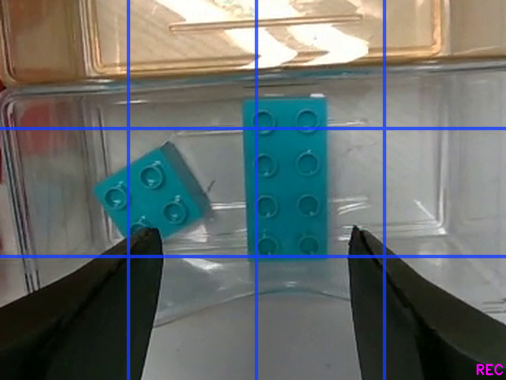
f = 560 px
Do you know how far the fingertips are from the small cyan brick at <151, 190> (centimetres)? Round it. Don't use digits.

Eight centimetres.

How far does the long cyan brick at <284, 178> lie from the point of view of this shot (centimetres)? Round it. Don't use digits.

Twenty-one centimetres.

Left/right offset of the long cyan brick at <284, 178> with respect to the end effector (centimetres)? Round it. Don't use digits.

Right by one centimetre.

